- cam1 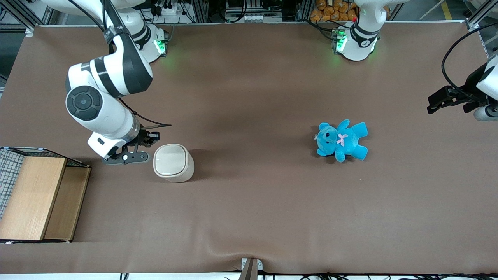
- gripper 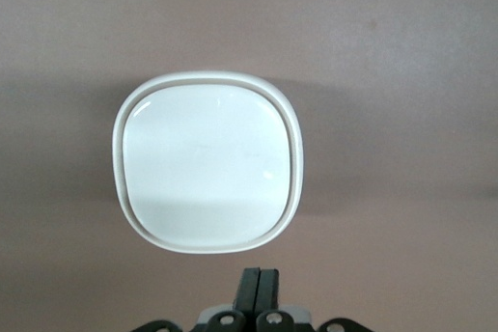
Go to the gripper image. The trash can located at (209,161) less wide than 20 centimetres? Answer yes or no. Yes
